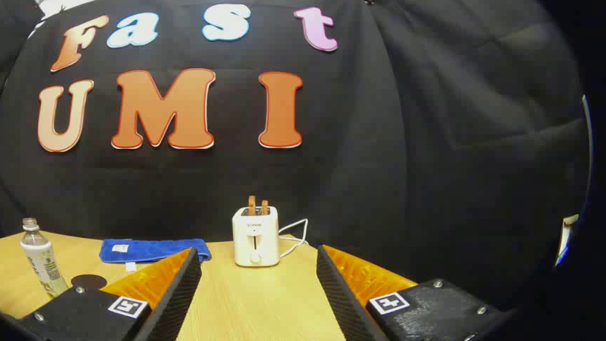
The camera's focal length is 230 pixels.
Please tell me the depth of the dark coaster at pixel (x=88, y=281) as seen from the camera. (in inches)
10 in

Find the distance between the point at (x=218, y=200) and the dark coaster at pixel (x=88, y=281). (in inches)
21 in

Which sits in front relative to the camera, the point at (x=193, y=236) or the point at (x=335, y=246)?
the point at (x=193, y=236)

